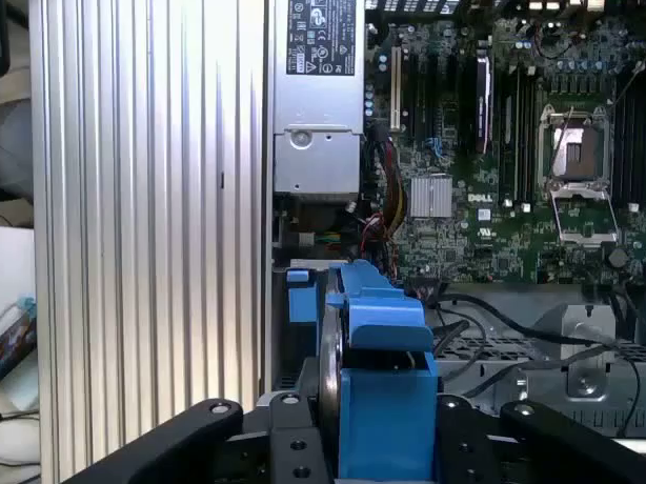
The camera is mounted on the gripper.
Looking through the camera, the point at <96, 93> is about 46.8 centimetres away.
The point at <568, 27> appears at a camera distance of 44.6 centimetres.
The camera sees the point at <243, 324> at a depth of 47.2 centimetres.
Depth-wise, the point at <166, 344> exceeds the point at <348, 402> by 37.2 centimetres.
From the camera's viewpoint, the farther of the point at <616, 396> and the point at <200, 295> is the point at <200, 295>.
